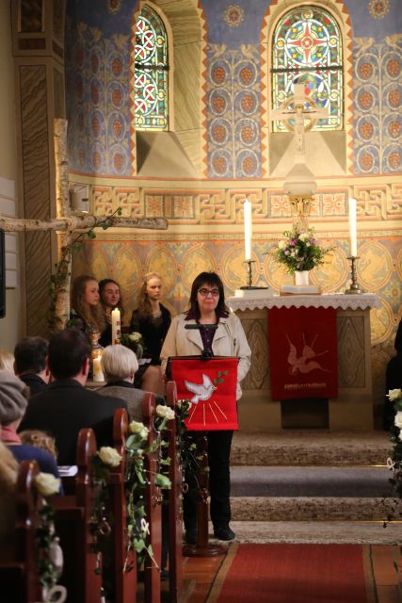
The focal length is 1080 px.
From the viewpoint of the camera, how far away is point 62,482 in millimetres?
3898

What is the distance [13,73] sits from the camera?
9.78 meters

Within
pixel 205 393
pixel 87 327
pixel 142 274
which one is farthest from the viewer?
pixel 142 274

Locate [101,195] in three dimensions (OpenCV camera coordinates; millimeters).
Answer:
(-1034, -1097, 11141)

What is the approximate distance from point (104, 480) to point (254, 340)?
5.69 m

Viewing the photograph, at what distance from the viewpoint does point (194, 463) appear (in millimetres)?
6711

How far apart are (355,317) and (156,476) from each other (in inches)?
189

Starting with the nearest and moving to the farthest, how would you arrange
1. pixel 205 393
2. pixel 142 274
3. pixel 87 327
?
pixel 205 393
pixel 87 327
pixel 142 274

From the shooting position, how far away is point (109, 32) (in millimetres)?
11312

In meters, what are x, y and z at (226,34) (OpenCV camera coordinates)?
(0.28, -2.92, 11.75)

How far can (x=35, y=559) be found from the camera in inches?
124

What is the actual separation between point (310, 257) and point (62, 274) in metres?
2.29

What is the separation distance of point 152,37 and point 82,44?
1.20m

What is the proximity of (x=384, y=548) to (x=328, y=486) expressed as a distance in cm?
106

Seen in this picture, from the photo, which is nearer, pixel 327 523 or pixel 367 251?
pixel 327 523

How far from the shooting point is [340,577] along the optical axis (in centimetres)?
616

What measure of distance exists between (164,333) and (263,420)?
1.37m

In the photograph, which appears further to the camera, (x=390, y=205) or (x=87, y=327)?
(x=390, y=205)

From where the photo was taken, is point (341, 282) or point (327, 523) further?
point (341, 282)

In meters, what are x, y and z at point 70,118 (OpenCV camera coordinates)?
(-1.30, -1.82, 10.69)

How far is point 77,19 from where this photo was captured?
35.7 ft

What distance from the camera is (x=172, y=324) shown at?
7066 millimetres

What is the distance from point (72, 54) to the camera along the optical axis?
10695mm
